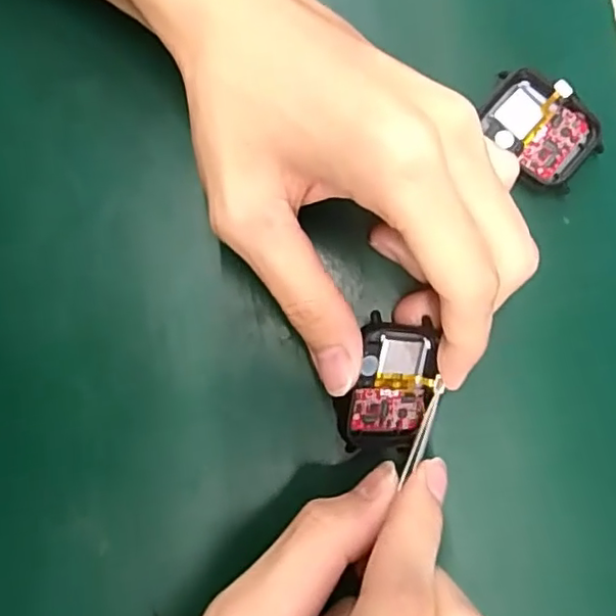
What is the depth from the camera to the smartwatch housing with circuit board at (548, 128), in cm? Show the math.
Opposite edges: (501, 77), (577, 170)
Actual size across the line of sight ≈ 4.7 cm
Size in pixels = √((577 − 501)² + (170 − 77)²) = 120 px
Focal length ≈ 610 px
Distance from the camera = focal length × actual size / size in pixels = 610 × 4.7 / 120 = 23.9 cm
